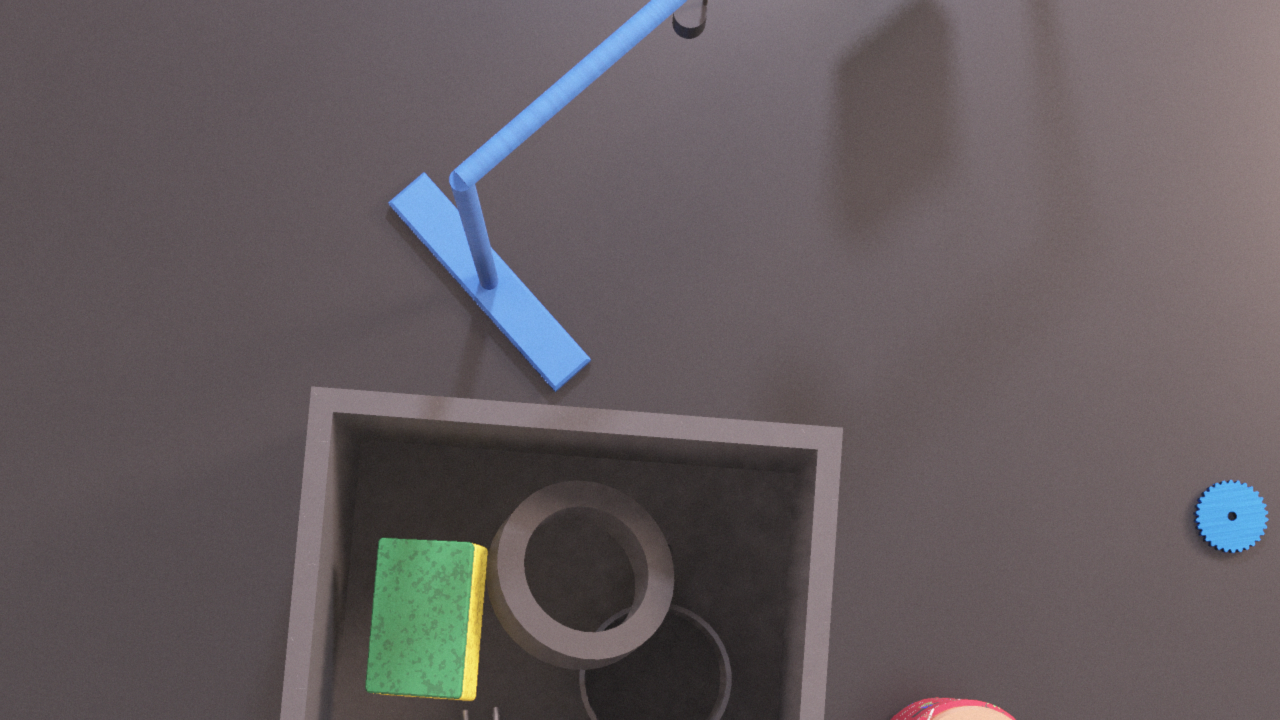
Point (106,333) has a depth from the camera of 1.6 metres.
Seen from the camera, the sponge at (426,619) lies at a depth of 1.4 metres.
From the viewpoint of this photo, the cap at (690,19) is 1.3 metres away.
